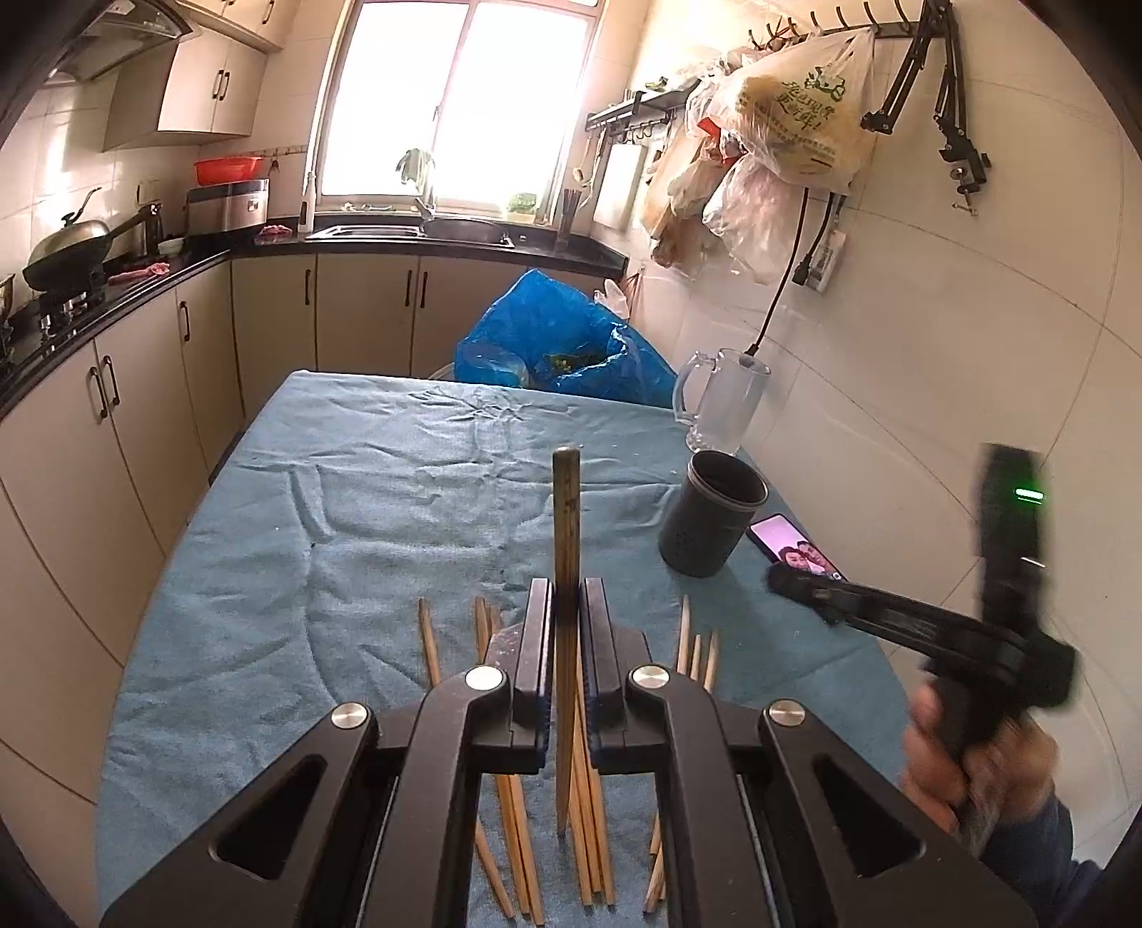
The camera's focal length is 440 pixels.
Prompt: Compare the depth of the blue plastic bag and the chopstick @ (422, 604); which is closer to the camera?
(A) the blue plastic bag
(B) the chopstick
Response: B

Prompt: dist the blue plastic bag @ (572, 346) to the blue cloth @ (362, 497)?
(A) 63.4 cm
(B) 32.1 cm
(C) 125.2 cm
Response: A

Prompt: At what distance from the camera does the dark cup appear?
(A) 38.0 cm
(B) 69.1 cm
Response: A

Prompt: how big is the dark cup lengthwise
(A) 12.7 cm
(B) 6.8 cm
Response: A

